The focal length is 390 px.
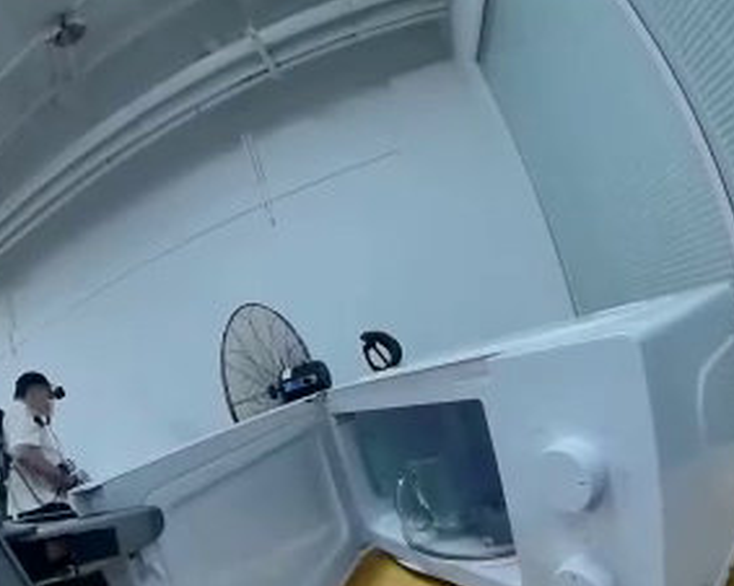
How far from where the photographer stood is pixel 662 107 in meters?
0.866

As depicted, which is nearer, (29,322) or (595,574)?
(595,574)

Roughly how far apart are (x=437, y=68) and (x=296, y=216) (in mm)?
1213

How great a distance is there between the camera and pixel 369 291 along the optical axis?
2173 mm

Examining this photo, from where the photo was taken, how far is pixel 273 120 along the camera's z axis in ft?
8.112

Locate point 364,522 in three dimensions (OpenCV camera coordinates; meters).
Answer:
(-0.002, 0.322, 0.491)

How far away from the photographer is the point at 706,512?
0.178 metres

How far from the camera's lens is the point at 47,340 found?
8.254 ft

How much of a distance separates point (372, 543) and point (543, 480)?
395 millimetres

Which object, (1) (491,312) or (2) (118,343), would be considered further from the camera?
(2) (118,343)

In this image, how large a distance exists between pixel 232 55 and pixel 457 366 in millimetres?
2216

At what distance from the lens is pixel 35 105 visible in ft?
6.834

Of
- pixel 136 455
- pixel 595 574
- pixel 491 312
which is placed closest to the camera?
pixel 595 574

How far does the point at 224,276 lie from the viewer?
235.4cm

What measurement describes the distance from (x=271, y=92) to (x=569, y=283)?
210.1 centimetres

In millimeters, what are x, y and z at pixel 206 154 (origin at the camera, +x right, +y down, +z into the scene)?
(-1019, -940, 2515)

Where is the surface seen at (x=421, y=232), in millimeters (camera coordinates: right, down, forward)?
(289, -330, 2163)

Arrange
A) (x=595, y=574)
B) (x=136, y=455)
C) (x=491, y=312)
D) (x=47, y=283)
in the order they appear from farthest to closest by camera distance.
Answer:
1. (x=47, y=283)
2. (x=136, y=455)
3. (x=491, y=312)
4. (x=595, y=574)

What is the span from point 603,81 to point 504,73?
30.88 inches

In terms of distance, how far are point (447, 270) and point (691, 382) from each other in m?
1.930

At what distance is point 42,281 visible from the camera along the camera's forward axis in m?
2.607

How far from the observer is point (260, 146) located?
8.064 ft
